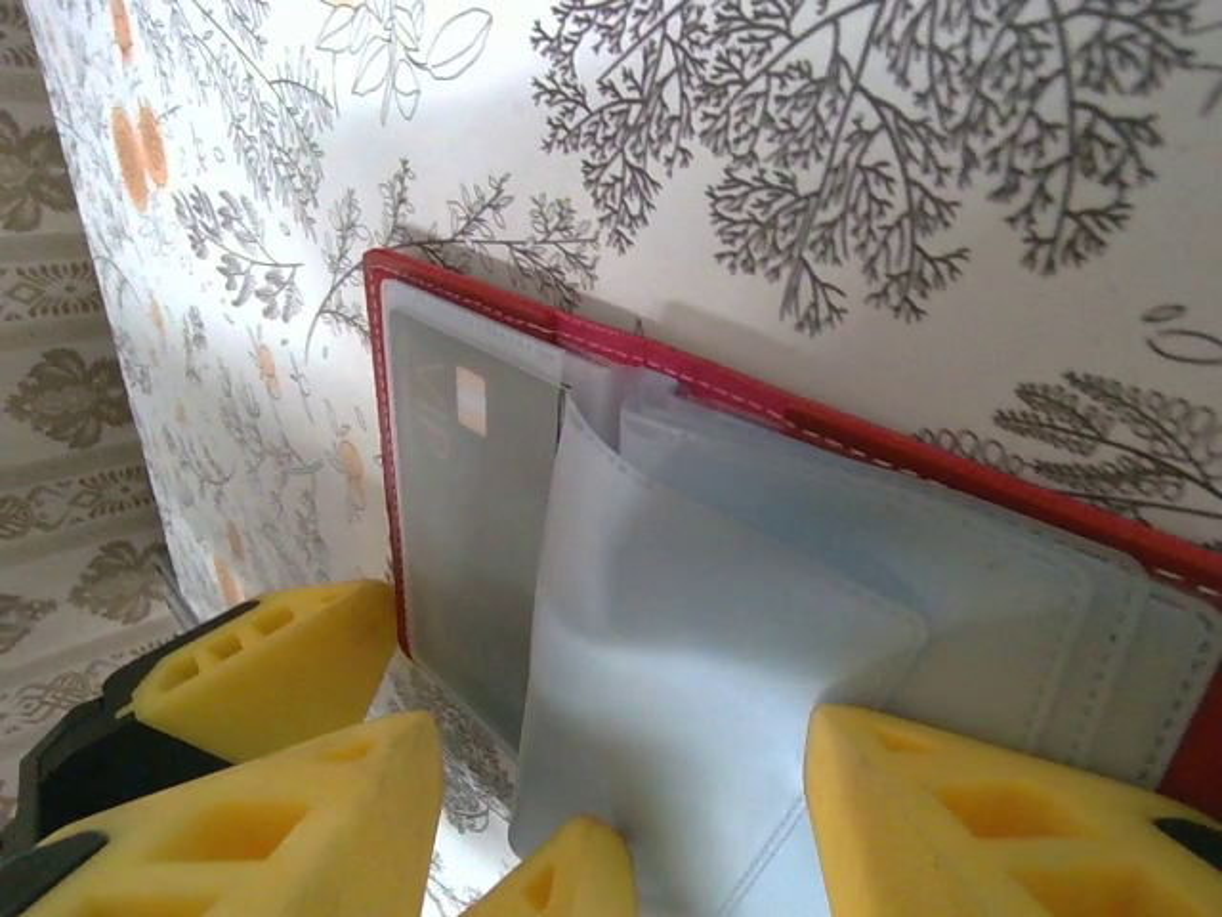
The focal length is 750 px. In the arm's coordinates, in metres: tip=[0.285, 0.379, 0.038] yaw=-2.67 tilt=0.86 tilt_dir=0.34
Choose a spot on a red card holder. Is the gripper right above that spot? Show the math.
Red card holder: pixel (1177, 562)
Where the gripper would land: (695, 699)
Gap right in the picture ≈ 0.046 m
Gap up in the picture ≈ 0.033 m
Picture right, in the arm's axes = (cos(yaw), sin(yaw)) = (cos(-2.67), sin(-2.67)) = (-0.891, -0.454)
Picture up, in the arm's axes = (-sin(yaw), cos(yaw)) = (0.454, -0.891)
Move = gap right × picture right + gap up × picture up = 0.046 × (-0.891, -0.454) + 0.033 × (0.454, -0.891) = (-0.026, -0.050) m
Target = tip + move = (0.285, 0.379) + (-0.026, -0.050) = (0.259, 0.329) m
Length of the move = √((-0.026)² + (-0.050)²) = 0.056 m
Lined up (within 0.02 m)? 0.056 ≥ 0.02, so no
